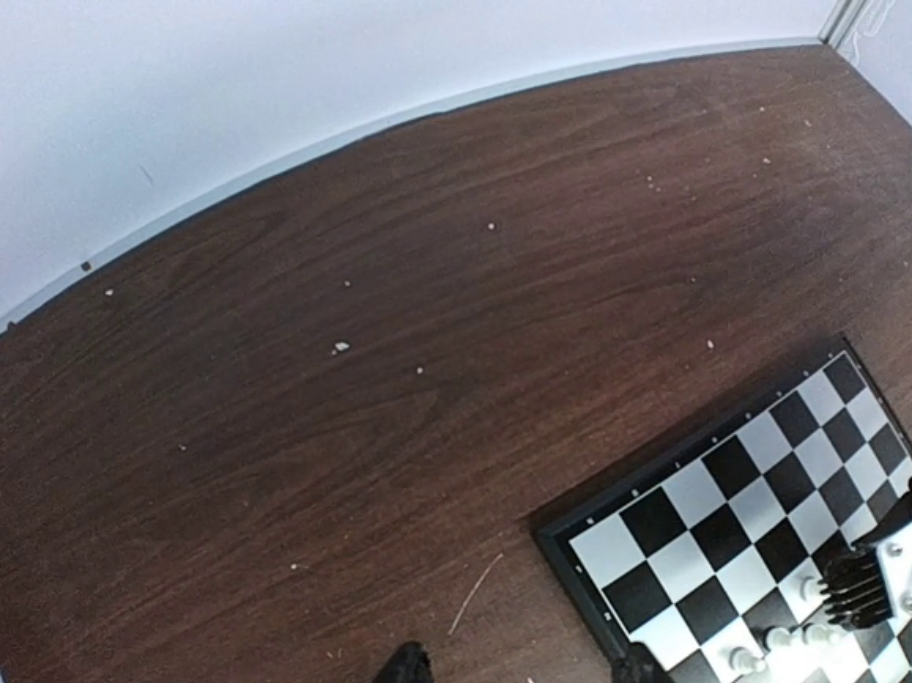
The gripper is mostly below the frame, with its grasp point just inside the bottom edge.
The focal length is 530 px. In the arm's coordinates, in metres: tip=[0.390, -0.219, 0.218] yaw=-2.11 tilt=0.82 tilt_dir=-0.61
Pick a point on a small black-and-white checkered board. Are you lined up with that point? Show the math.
Small black-and-white checkered board: pixel (690, 559)
Where the gripper would land if lowered straight down: (494, 624)
Error right in the image ≈ 0.113 m
Error up in the image ≈ 0.035 m
Image right, in the arm's axes = (cos(yaw), sin(yaw)) = (cos(-2.11), sin(-2.11)) = (-0.513, -0.858)
Image up, in the arm's axes = (-sin(yaw), cos(yaw)) = (0.858, -0.513)
Move = error right × image right + error up × image up = 0.113 × (-0.513, -0.858) + 0.035 × (0.858, -0.513) = (-0.028, -0.115) m
New position = tip + move = (0.390, -0.219) + (-0.028, -0.115) = (0.362, -0.334) m
Length of the move = √((-0.028)² + (-0.115)²) = 0.118 m
Lined up (within 0.02 m)? 0.118 ≥ 0.02, so no
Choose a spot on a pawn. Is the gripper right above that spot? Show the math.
Pawn: pixel (744, 661)
Where the gripper would land if lowered straight down: (494, 624)
Error right in the image ≈ 0.146 m
Error up in the image ≈ -0.030 m
Image right, in the arm's axes = (cos(yaw), sin(yaw)) = (cos(-2.11), sin(-2.11)) = (-0.513, -0.858)
Image up, in the arm's axes = (-sin(yaw), cos(yaw)) = (0.858, -0.513)
Move = error right × image right + error up × image up = 0.146 × (-0.513, -0.858) + (-0.030) × (0.858, -0.513) = (-0.101, -0.110) m
New position = tip + move = (0.390, -0.219) + (-0.101, -0.110) = (0.289, -0.329) m
Length of the move = √((-0.101)² + (-0.110)²) = 0.149 m
Lined up (within 0.02 m)? 0.149 ≥ 0.02, so no
